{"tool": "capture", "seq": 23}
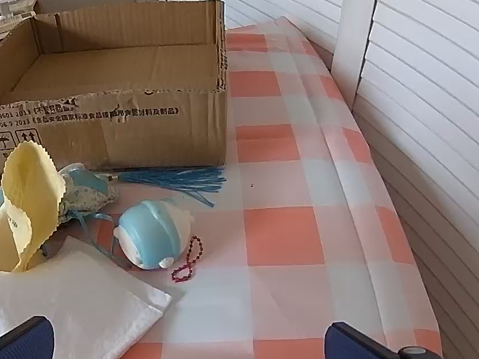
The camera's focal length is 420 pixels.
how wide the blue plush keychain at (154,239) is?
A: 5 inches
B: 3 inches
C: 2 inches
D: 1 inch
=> C
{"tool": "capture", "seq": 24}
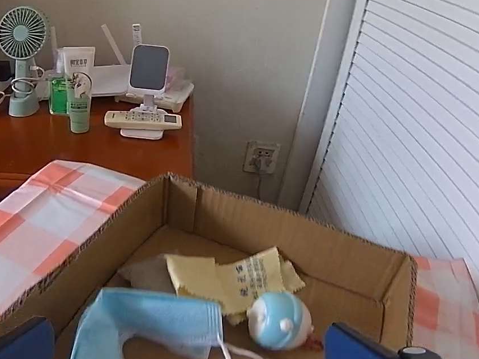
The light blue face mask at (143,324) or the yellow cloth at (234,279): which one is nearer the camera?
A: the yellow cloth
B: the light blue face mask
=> B
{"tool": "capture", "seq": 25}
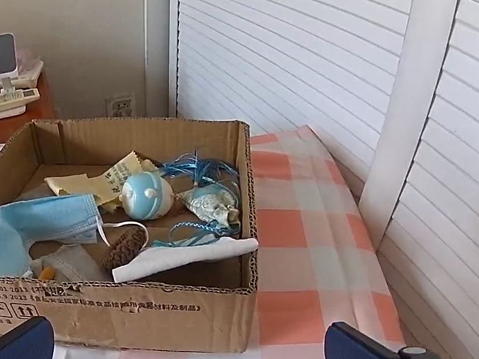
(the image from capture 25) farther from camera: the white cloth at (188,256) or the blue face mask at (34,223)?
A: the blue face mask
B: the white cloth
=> A
